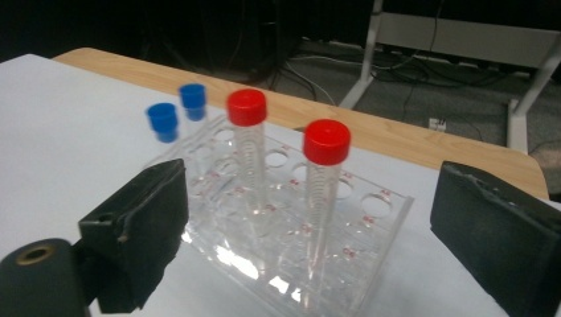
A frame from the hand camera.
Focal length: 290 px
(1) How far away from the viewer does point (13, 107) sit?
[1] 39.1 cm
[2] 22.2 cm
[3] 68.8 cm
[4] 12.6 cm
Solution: 1
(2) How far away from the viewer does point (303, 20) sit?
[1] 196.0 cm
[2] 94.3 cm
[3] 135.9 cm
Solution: 1
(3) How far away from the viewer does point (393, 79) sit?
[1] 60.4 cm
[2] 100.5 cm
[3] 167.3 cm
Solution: 3
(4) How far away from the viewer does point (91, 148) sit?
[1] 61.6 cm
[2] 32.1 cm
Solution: 2
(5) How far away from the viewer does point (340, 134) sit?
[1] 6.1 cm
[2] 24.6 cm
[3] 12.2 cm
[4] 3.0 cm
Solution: 3
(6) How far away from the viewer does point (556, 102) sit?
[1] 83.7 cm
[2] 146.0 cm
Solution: 2
